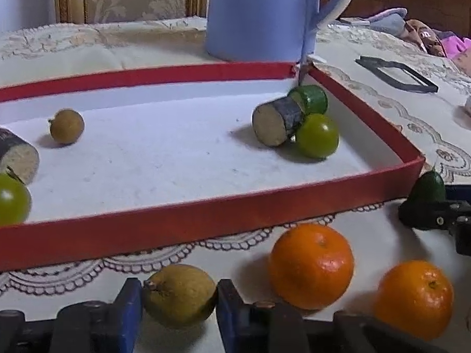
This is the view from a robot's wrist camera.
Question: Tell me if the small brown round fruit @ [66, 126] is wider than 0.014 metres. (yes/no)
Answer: yes

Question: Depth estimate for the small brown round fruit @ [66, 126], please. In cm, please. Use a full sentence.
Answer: From where the picture was taken, the small brown round fruit @ [66, 126] is about 27.9 centimetres away.

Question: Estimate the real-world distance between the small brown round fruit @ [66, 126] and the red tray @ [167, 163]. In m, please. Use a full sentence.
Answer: The real-world distance between the small brown round fruit @ [66, 126] and the red tray @ [167, 163] is approximately 0.081 metres.

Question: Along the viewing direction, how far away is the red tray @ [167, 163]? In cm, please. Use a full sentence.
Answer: In this image, the depth of the red tray @ [167, 163] is roughly 27.7 centimetres.

